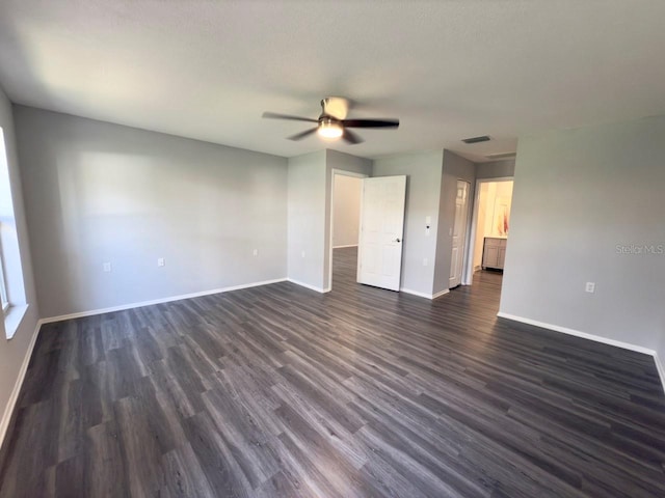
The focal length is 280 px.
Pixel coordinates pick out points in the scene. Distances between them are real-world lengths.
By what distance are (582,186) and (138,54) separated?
4.48 meters

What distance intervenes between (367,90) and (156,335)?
3.32 meters

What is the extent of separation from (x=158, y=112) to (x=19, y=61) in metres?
1.12

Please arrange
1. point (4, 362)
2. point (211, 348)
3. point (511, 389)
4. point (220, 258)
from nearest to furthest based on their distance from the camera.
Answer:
point (4, 362) < point (511, 389) < point (211, 348) < point (220, 258)

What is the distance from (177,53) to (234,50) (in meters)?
0.41

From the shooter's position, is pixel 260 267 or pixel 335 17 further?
pixel 260 267

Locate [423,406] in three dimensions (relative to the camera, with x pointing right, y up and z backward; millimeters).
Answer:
(684, -1184, -2094)

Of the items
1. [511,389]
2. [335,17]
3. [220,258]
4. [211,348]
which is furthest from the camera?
[220,258]

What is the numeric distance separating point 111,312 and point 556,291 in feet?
18.8

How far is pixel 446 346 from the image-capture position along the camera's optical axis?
9.97ft

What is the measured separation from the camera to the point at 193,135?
13.1 ft

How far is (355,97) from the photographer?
8.02 ft

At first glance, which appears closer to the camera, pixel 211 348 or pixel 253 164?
pixel 211 348

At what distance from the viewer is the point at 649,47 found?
164cm

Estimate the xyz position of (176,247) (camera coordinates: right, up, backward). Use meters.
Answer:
(-2.38, 0.02, -4.24)

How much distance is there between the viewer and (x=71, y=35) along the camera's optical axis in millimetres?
1710

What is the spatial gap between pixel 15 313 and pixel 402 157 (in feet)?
17.1

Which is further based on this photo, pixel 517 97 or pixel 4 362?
pixel 517 97

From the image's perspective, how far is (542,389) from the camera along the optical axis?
2328 mm

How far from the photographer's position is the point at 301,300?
4.46 m

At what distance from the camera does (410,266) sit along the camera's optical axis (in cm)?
494

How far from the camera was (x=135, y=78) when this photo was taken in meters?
2.27

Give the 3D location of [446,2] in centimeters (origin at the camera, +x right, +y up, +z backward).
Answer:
(55, 120, -135)
